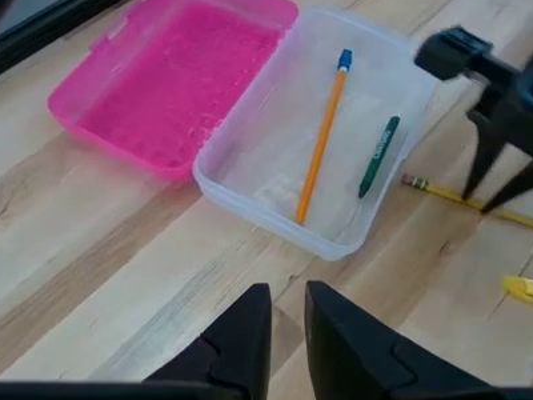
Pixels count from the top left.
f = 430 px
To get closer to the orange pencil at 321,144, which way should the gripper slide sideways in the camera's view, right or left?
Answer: right
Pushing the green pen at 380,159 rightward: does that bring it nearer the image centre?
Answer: no
